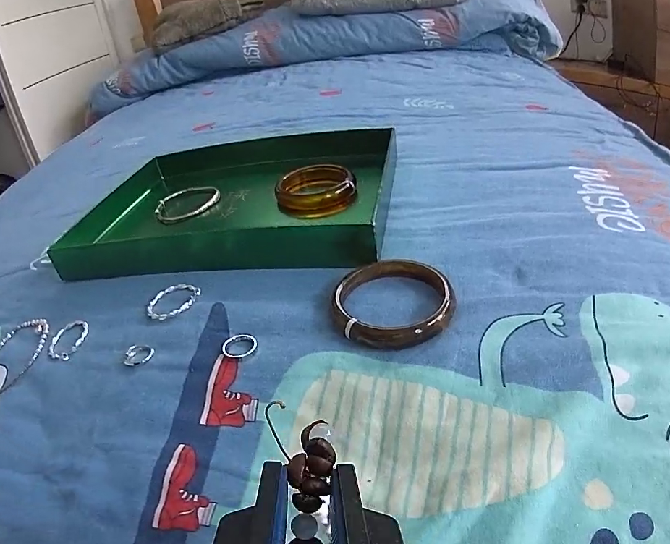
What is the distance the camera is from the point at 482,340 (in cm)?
23.7

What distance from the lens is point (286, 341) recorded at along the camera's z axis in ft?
0.847

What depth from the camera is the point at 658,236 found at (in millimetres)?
301

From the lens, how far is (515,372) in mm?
215

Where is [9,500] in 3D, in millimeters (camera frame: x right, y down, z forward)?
(-199, 129, 190)

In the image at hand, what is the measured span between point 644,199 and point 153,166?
552mm

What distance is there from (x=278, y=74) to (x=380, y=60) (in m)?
0.281

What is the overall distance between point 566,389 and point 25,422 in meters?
0.339

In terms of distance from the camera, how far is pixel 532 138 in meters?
0.508

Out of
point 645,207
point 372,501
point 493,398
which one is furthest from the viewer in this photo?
point 645,207

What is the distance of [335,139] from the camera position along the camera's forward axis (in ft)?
1.568

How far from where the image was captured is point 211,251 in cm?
32.3

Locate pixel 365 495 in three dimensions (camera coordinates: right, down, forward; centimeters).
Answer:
(1.4, 9.7, 17.7)

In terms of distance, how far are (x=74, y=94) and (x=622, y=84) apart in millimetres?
2119

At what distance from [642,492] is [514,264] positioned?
17.4 cm

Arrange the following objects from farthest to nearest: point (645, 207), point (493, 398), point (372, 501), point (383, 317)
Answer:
point (645, 207), point (383, 317), point (493, 398), point (372, 501)

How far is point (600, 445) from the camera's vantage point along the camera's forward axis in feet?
0.568

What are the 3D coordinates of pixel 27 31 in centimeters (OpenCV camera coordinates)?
(-115.4, -103.4, 126.6)

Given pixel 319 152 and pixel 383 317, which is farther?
pixel 319 152

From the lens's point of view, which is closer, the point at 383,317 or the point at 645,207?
the point at 383,317

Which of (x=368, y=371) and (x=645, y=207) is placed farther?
(x=645, y=207)

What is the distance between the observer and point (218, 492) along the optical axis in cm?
18.6

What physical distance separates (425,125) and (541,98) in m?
0.311
